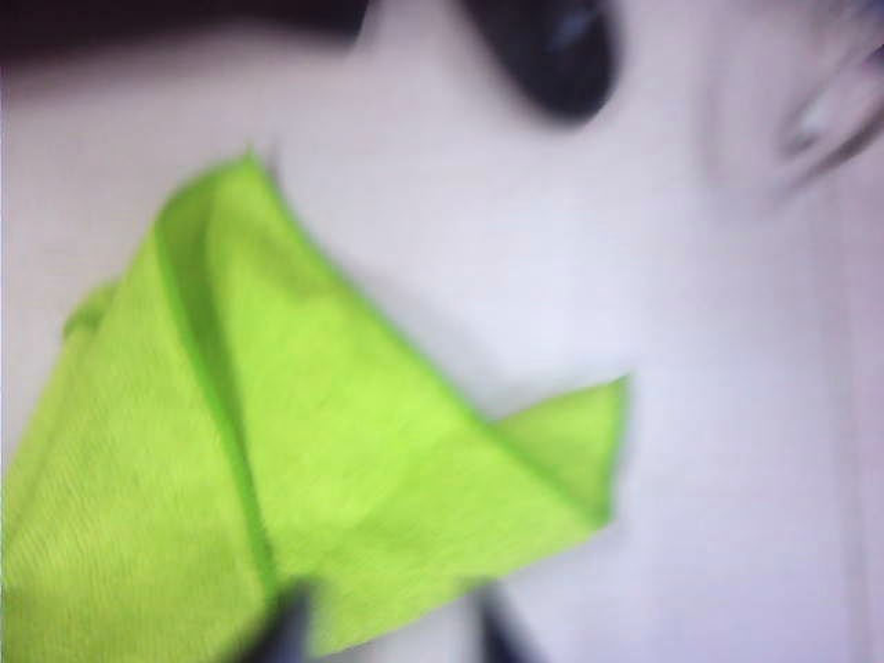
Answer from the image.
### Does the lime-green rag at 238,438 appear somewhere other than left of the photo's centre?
no

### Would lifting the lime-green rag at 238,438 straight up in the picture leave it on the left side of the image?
yes

